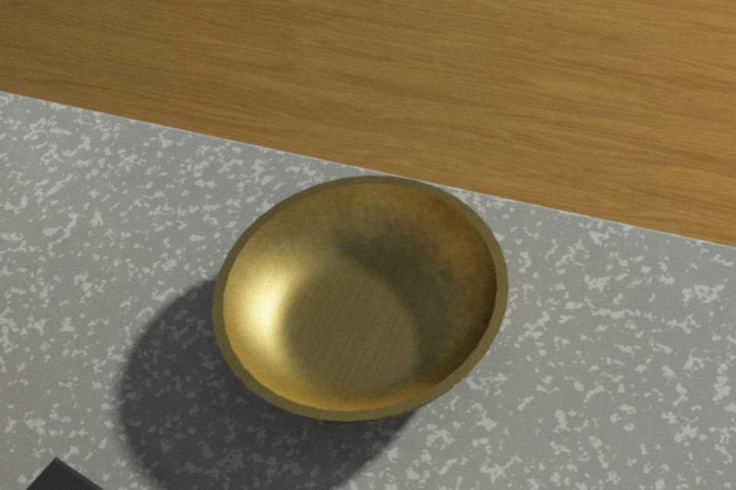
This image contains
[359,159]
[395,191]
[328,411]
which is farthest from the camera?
[359,159]

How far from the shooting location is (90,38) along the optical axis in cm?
167.0

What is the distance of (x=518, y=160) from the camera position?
1.470 m

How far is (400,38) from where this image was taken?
160.0cm

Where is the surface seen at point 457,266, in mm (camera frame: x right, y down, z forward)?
(24, 6, 386)

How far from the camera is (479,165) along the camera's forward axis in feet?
4.832

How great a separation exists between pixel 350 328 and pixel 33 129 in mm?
136

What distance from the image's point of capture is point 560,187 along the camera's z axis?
144.1 centimetres

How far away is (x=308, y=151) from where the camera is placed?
1.517 meters

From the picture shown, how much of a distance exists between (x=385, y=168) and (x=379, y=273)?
3.603 ft

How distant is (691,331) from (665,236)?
0.105ft

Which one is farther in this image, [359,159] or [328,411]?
[359,159]

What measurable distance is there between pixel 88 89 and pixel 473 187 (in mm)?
473

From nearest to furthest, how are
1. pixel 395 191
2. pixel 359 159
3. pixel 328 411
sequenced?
1. pixel 328 411
2. pixel 395 191
3. pixel 359 159

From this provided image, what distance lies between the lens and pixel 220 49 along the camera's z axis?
1629 mm

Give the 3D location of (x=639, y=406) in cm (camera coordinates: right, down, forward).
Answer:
(7.0, 4.2, 36.2)

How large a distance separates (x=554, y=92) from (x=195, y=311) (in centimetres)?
116.3

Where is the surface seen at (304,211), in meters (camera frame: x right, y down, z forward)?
(-0.018, -0.009, 0.396)

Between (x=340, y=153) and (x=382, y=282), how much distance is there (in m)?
1.123

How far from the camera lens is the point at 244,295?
15.15 inches

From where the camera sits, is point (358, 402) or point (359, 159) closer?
point (358, 402)

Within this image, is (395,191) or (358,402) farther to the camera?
(395,191)

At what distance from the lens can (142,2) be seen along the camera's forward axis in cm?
169.5
